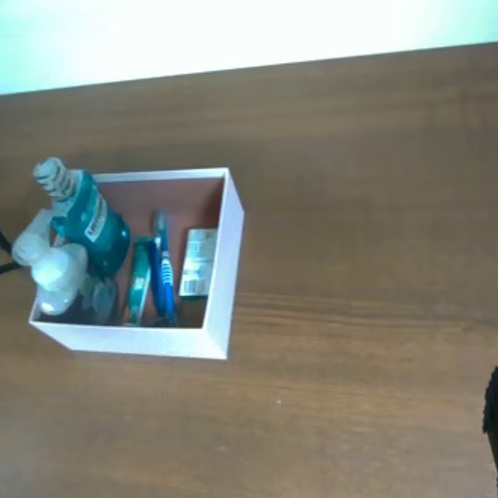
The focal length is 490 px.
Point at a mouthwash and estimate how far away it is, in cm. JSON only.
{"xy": [89, 225], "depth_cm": 55.0}
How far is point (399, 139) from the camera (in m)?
0.630
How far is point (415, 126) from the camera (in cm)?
63.5
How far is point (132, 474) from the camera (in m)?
0.489
